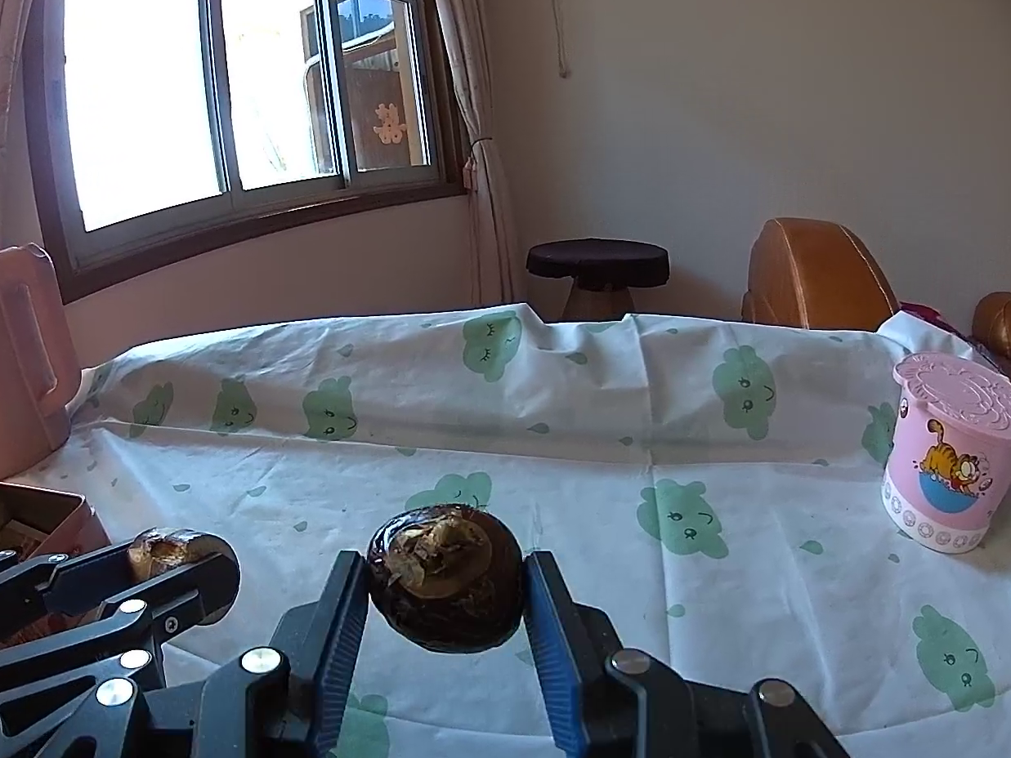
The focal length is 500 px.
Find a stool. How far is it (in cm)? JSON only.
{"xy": [605, 269], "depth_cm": 175.1}
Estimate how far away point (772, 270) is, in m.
1.154
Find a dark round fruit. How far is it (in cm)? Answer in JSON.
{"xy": [445, 567], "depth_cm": 10.5}
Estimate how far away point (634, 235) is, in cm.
210.4
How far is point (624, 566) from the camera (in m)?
0.211
